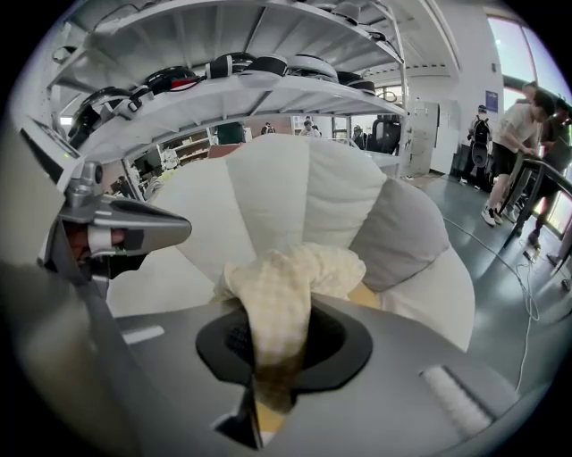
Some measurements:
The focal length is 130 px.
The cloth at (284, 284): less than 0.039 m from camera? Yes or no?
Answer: No.
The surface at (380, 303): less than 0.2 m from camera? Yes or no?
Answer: No.
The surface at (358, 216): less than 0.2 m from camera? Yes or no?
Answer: No.
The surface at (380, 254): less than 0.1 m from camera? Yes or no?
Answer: No.
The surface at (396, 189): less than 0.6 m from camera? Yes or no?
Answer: Yes.
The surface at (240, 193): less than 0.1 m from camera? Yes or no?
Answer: No.
